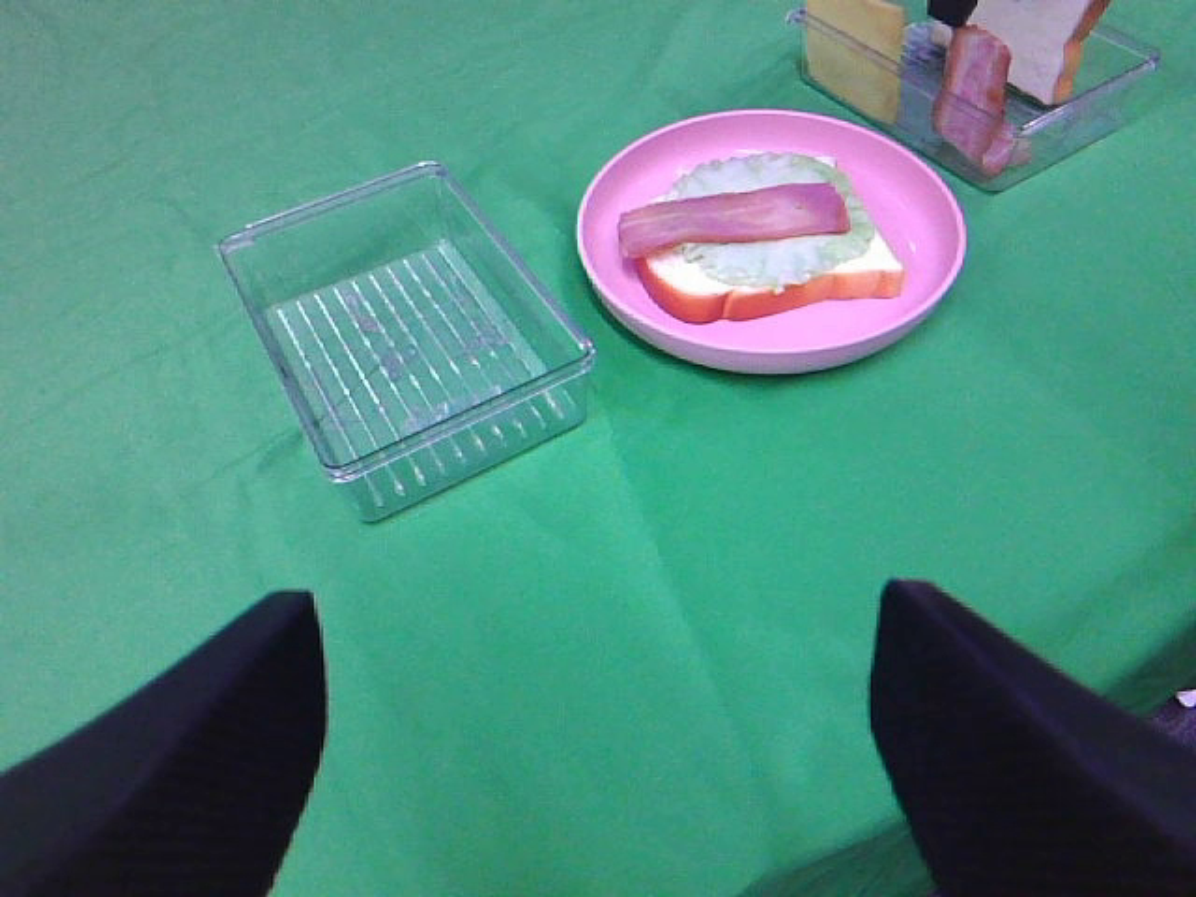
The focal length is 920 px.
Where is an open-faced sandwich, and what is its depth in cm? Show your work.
Location: (757, 234)
Endpoints: (625, 255), (871, 218)
Apparent size = √((871 - 625)² + (255 - 218)²) = 249 px
Real size ≈ 13.8 cm
Distance = focal length × real size / apparent size = 920 × 13.8 / 249 = 51.0 cm
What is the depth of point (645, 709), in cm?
36.6
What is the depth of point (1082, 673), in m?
0.367
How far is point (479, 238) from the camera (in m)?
0.510
